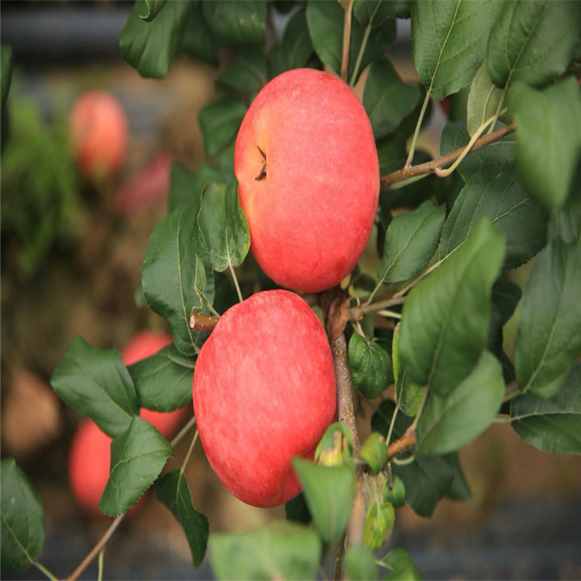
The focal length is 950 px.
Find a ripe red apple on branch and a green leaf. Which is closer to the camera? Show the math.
Ripe red apple on branch: at (307, 179), depth ≈ 33.8 cm
Green leaf: at (451, 313), depth ≈ 28.9 cm
Depths: 28.9 < 33.8
Closer to the camera: green leaf
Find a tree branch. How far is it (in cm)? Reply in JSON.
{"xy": [443, 159], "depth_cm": 35.3}
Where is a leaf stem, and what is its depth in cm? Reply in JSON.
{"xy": [417, 131], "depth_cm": 35.8}
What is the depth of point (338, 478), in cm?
28.5
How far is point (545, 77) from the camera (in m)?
0.32
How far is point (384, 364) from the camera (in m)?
0.34
